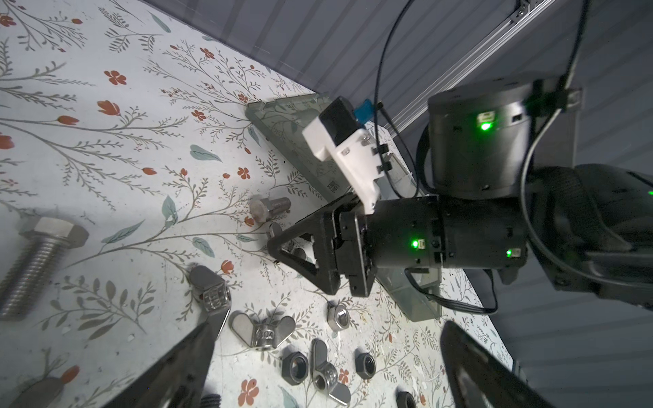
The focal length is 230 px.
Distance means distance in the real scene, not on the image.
<question>What distance is there between the spot at pixel (344,88) and the spot at pixel (278,33)?</question>
<answer>22.6 cm</answer>
<question>Is it the spot at pixel (279,129) or the spot at pixel (522,151) that's farther from the camera?</question>
<answer>The spot at pixel (279,129)</answer>
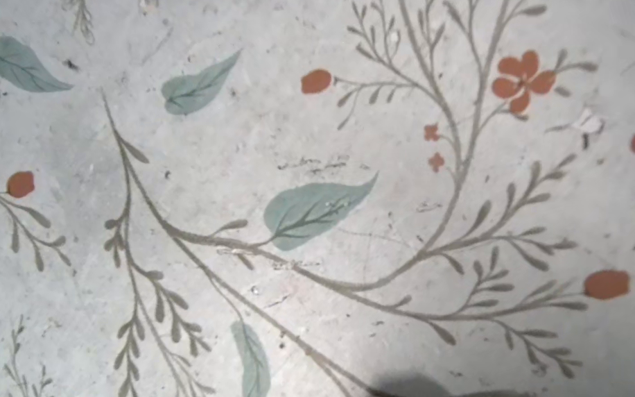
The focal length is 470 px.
<question>What distance is there between the spot at pixel (82,298) and the spot at pixel (192,207)?</question>
<answer>4.6 cm</answer>
<question>Is it the spot at pixel (325,222) or the spot at pixel (22,310) that's farther from the camera?</question>
<answer>The spot at pixel (22,310)</answer>
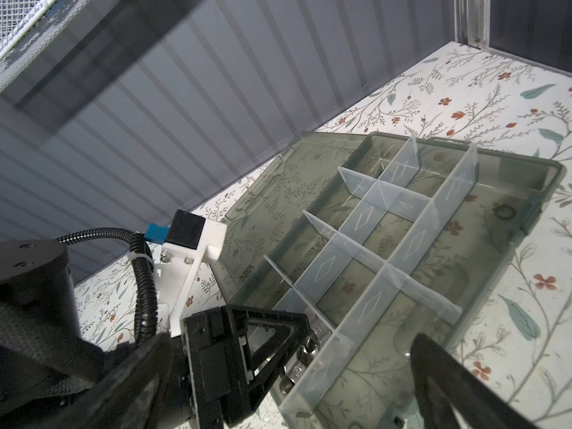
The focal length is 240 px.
<question>What distance is there between the spot at pixel (388,210) and the spot at pixel (385,398)?</question>
<answer>18.7 cm</answer>
<question>Is it the spot at pixel (34,31) or the spot at pixel (385,398) that's farther from the camera?</question>
<answer>The spot at pixel (34,31)</answer>
